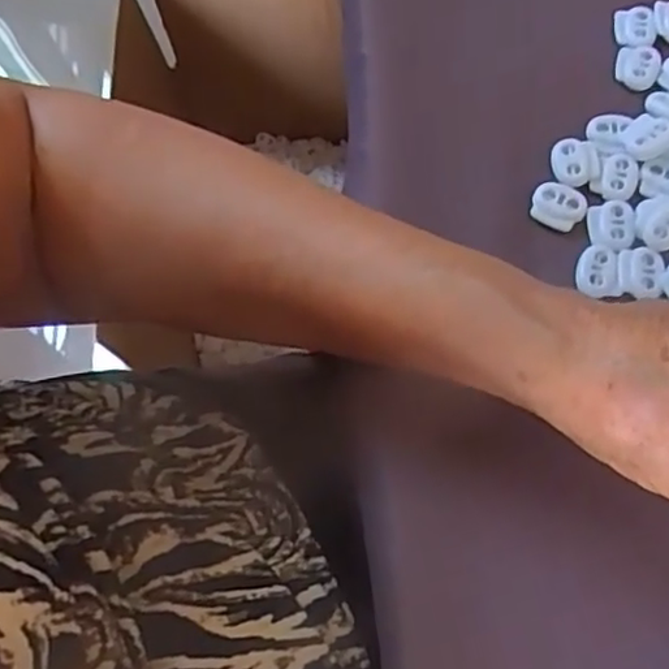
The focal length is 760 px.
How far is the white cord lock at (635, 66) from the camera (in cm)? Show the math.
Endpoints: (614, 68), (661, 68)
Real size ≈ 2.1 cm
Size in pixels = 661 - 614 = 47 px
Distance = focal length · real size / size in pixels = 760 · 2.1 / 47 = 34.0 cm
